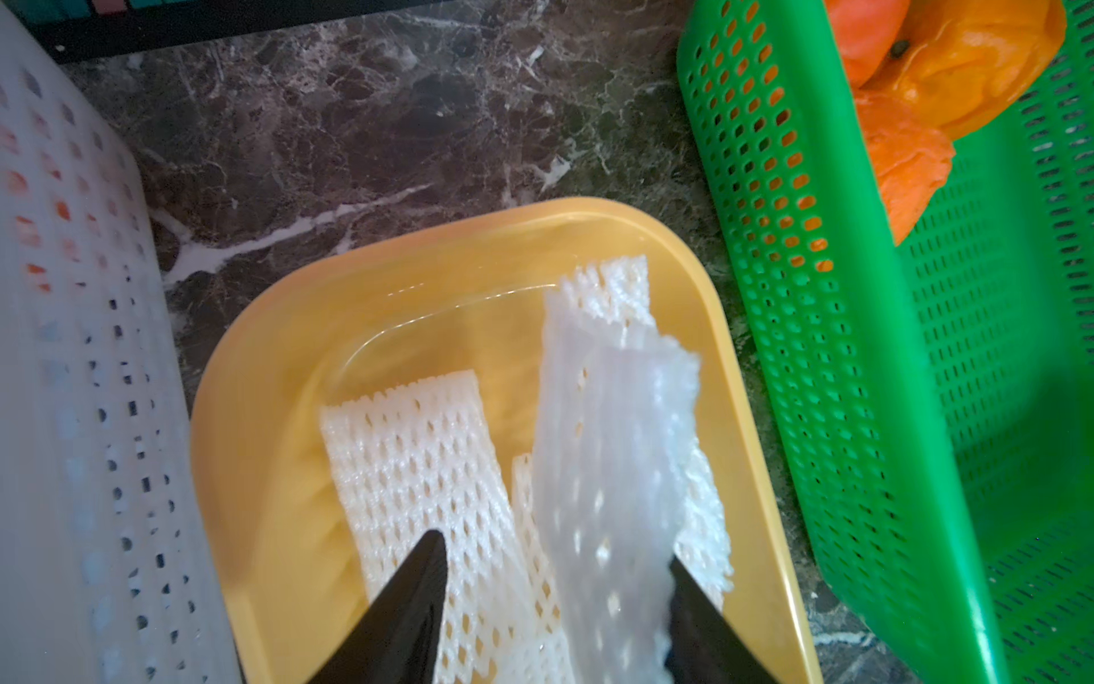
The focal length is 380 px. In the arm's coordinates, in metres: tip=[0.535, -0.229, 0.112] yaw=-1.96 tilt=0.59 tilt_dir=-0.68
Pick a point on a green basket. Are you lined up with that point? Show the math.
Green basket: at (921, 352)
Where the gripper would land: (509, 479)
Offset right in the picture ≈ 0.103 m
Offset up in the picture ≈ 0.046 m
Picture right, in the arm's axes = (cos(yaw), sin(yaw)) = (cos(-1.96), sin(-1.96)) = (-0.379, -0.925)
Picture up, in the arm's axes = (-sin(yaw), cos(yaw)) = (0.925, -0.379)
Move = offset right × picture right + offset up × picture up = 0.103 × (-0.379, -0.925) + 0.046 × (0.925, -0.379) = (0.004, -0.113) m
New position = tip + move = (0.535, -0.229) + (0.004, -0.113) = (0.539, -0.342) m
Length of the move = √(0.004² + (-0.113)²) = 0.113 m
Lined up (within 0.02 m)? 0.113 ≥ 0.02, so no
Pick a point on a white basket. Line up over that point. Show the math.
White basket: at (111, 604)
Where the gripper would land: (509, 479)
Offset right in the picture ≈ -0.096 m
Offset up in the picture ≈ -0.008 m
Picture right, in the arm's axes = (cos(yaw), sin(yaw)) = (cos(-1.96), sin(-1.96)) = (-0.379, -0.925)
Picture up, in the arm's axes = (-sin(yaw), cos(yaw)) = (0.925, -0.379)
Move = offset right × picture right + offset up × picture up = -0.096 × (-0.379, -0.925) + (-0.008) × (0.925, -0.379) = (0.029, 0.092) m
New position = tip + move = (0.535, -0.229) + (0.029, 0.092) = (0.564, -0.137) m
Length of the move = √(0.029² + 0.092²) = 0.096 m
Already lined up (within 0.02 m)? 0.096 ≥ 0.02, so no
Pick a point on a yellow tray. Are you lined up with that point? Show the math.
Yellow tray: at (423, 305)
Where the gripper would land: (509, 479)
Offset right in the picture ≈ -0.036 m
Offset up in the picture ≈ 0.066 m
Picture right, in the arm's axes = (cos(yaw), sin(yaw)) = (cos(-1.96), sin(-1.96)) = (-0.379, -0.925)
Picture up, in the arm's axes = (-sin(yaw), cos(yaw)) = (0.925, -0.379)
Move = offset right × picture right + offset up × picture up = -0.036 × (-0.379, -0.925) + 0.066 × (0.925, -0.379) = (0.075, 0.008) m
New position = tip + move = (0.535, -0.229) + (0.075, 0.008) = (0.610, -0.221) m
Length of the move = √(0.075² + 0.008²) = 0.075 m
Lined up (within 0.02 m)? 0.075 ≥ 0.02, so no
